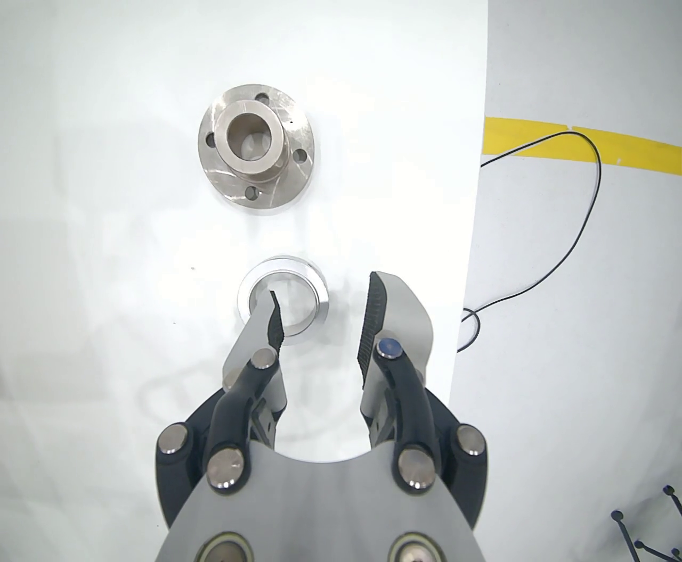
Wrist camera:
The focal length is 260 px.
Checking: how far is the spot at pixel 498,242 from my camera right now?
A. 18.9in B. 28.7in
B
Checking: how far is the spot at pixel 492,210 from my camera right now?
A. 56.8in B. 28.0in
B
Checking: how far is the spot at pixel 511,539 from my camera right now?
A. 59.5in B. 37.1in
B
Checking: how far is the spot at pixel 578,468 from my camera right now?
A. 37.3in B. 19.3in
A
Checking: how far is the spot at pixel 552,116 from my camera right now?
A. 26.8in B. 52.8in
A
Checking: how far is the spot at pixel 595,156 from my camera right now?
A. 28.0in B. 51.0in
A
